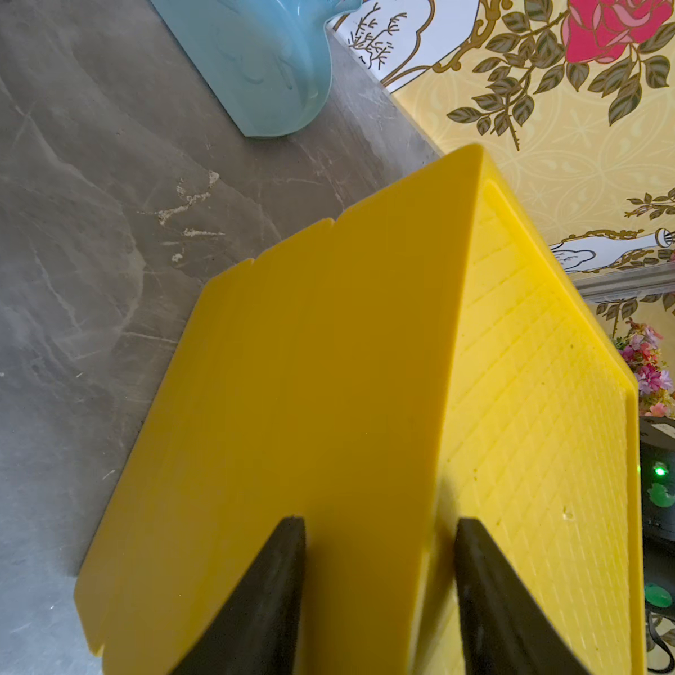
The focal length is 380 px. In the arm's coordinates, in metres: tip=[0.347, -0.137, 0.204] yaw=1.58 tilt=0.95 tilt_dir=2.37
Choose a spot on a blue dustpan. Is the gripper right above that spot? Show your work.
Blue dustpan: at (255, 45)
Where the gripper would land: (372, 541)
Gap right in the picture ≈ 0.057 m (measured parallel to the ground, though from here the point appears left of the landing spot)
Gap up in the picture ≈ 0.301 m
Picture right, in the arm's axes = (cos(yaw), sin(yaw)) = (cos(1.58), sin(1.58)) = (-0.009, 1.000)
Picture up, in the arm's axes = (-sin(yaw), cos(yaw)) = (-1.000, -0.009)
Move = gap right * picture right + gap up * picture up = 0.057 * (-0.009, 1.000) + 0.301 * (-1.000, -0.009) = (-0.302, 0.054) m
Goal = tip + move = (0.347, -0.137) + (-0.302, 0.054) = (0.045, -0.083) m
Distance to move = sqrt((-0.302)^2 + 0.054^2) = 0.307 m
Lined up (within 0.02 m)? 0.307 >= 0.02, so no
